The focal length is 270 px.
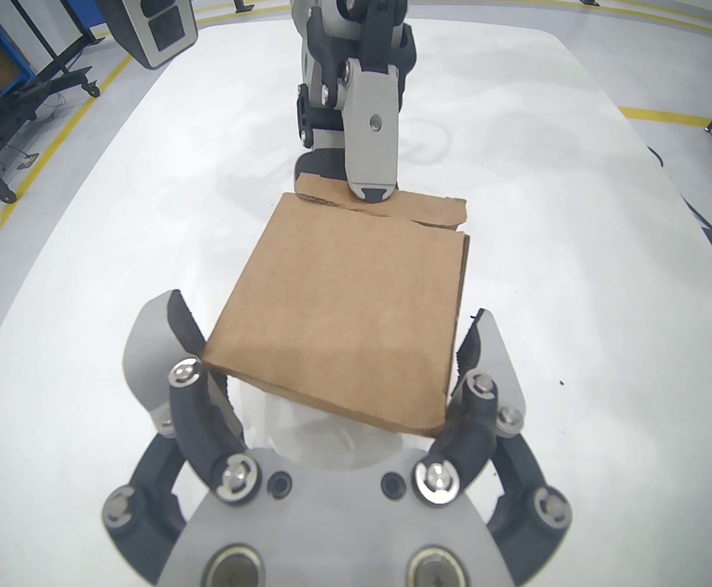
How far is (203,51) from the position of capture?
37.2cm

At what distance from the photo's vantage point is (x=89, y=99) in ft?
5.465

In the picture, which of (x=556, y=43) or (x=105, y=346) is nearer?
(x=105, y=346)

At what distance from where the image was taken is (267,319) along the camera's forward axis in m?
0.092

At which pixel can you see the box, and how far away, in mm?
(345, 312), 100 mm

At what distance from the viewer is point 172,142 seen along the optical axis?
27.4 centimetres

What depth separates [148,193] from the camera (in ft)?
0.789

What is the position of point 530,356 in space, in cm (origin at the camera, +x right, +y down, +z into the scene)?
(11.8, 3.6, 16.2)

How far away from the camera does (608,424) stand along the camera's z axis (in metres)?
0.141

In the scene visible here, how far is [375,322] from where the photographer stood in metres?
0.098

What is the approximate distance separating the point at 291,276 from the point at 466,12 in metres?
2.864

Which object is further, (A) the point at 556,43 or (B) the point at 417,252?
(A) the point at 556,43

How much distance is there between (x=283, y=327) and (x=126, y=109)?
2.266 m

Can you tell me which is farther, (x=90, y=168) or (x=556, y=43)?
(x=90, y=168)

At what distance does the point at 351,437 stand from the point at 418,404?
7.6 centimetres

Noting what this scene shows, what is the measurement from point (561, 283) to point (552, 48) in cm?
43.7

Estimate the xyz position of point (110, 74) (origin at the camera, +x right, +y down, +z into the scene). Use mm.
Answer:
(-1744, -1698, 1815)

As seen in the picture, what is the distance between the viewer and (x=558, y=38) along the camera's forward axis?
60.43 inches
